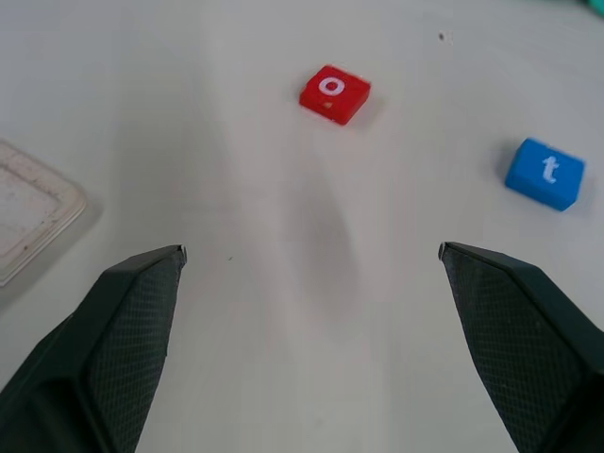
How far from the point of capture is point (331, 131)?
0.20 meters

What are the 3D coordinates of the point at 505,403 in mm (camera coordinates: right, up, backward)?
(41, -35, -73)

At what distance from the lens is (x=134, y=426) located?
0.07m

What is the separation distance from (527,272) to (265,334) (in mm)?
101

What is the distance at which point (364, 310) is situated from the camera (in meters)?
0.15

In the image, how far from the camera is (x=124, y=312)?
0.07 metres

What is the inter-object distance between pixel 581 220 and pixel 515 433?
15.5 centimetres

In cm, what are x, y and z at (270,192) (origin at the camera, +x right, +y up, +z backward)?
(-1.3, 1.7, -18.4)

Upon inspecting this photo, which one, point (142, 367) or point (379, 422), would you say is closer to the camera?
point (142, 367)

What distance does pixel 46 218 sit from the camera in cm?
16.1

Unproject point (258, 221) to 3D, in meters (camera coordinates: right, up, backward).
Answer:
(-0.018, 0.002, -0.175)

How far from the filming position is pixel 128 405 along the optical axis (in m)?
0.07

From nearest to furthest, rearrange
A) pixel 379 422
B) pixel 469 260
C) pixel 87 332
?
1. pixel 87 332
2. pixel 469 260
3. pixel 379 422

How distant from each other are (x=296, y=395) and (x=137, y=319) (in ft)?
0.28

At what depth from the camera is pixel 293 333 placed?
5.89 inches

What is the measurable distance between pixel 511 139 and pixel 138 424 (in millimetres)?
220

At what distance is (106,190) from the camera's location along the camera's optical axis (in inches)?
6.93

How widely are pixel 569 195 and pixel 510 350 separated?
0.471 feet

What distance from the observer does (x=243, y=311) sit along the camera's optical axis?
15.2 cm

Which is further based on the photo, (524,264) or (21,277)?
(21,277)

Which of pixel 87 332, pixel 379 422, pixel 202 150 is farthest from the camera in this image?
pixel 202 150

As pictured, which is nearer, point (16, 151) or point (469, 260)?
point (469, 260)
